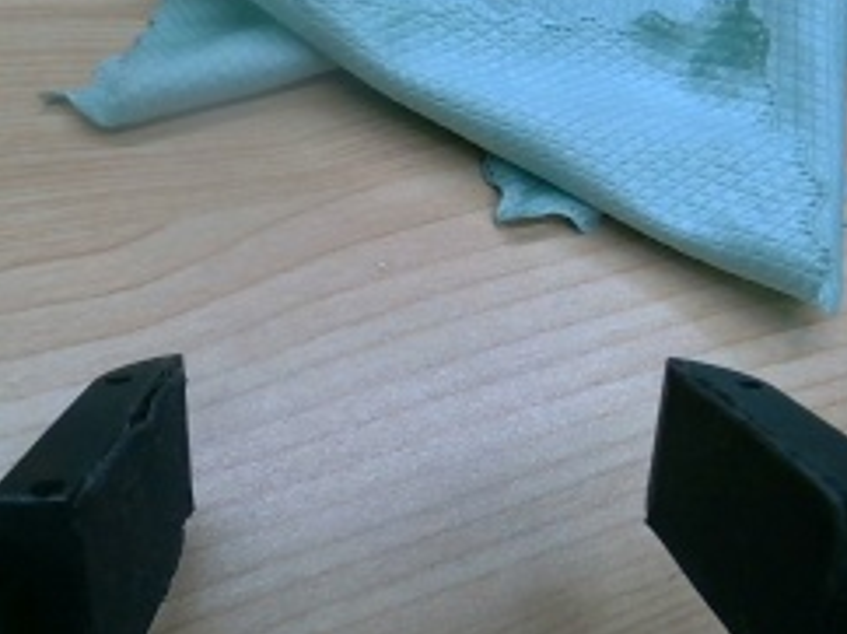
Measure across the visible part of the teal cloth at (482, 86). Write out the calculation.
Real span ≈ 15.5 cm
Edge pixels: (133, 47), (846, 128)
Span in the image = √((846 − 133)² + (128 − 47)²) = 718 px
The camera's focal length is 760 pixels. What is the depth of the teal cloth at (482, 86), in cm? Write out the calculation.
Distance from the camera = focal length × real span ÷ span in the image = 760 × 15.5 ÷ 718 = 16.4 cm
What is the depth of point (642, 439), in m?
0.129
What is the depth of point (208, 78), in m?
0.155
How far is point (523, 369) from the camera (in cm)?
13.4
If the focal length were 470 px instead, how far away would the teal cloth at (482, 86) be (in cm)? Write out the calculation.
Distance from the camera = focal length × real span ÷ span in the image = 470 × 15.5 ÷ 718 = 10.1 cm
